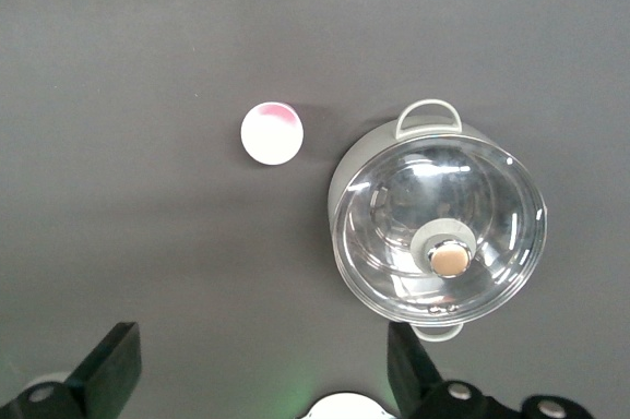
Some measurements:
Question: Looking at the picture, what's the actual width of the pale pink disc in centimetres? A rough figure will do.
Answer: Roughly 8cm

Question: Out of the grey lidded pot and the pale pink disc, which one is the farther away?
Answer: The pale pink disc

